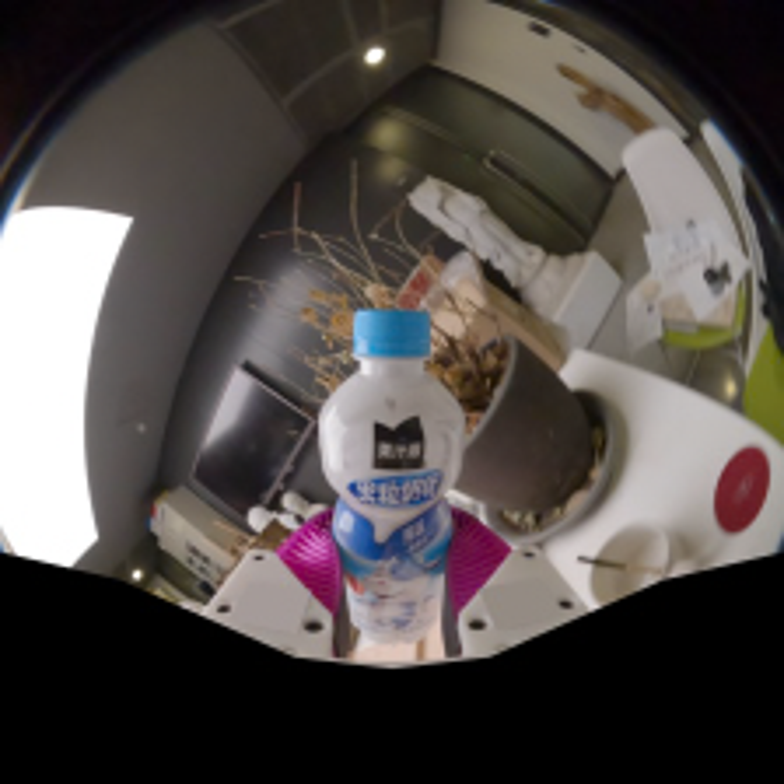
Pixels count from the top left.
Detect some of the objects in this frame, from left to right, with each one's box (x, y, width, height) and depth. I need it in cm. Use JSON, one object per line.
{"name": "cardboard box", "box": [150, 486, 95, 102], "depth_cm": 277.2}
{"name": "black monitor", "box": [192, 368, 123, 154], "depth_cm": 267.5}
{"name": "dark plant pot", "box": [455, 336, 140, 178], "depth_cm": 32.0}
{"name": "dark plant pot", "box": [480, 388, 140, 158], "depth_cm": 37.4}

